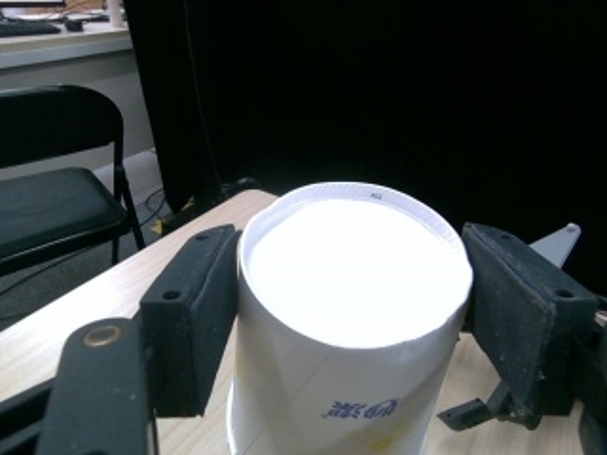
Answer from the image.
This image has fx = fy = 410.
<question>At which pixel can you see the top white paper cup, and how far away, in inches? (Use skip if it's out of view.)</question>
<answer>(x=353, y=313), 3 inches</answer>
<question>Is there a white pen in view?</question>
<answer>No.</answer>
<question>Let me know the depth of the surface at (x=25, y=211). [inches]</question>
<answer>~41 inches.</answer>
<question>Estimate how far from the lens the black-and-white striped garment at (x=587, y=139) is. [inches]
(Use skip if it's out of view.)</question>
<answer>skip</answer>
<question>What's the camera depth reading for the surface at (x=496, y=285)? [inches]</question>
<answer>~3 inches.</answer>
